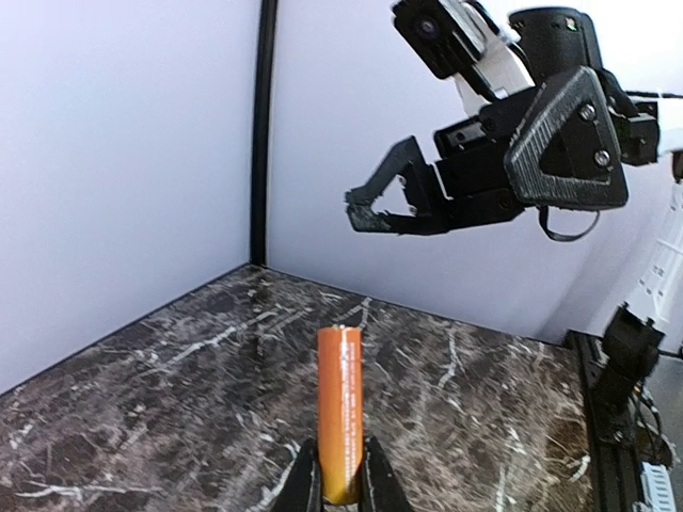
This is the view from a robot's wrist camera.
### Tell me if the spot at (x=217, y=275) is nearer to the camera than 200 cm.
yes

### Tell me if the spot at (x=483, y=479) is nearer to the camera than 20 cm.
no

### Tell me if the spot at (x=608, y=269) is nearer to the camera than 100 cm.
yes

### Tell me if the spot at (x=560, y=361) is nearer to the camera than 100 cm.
yes

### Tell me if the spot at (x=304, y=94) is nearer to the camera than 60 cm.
no

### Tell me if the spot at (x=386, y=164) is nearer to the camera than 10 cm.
no

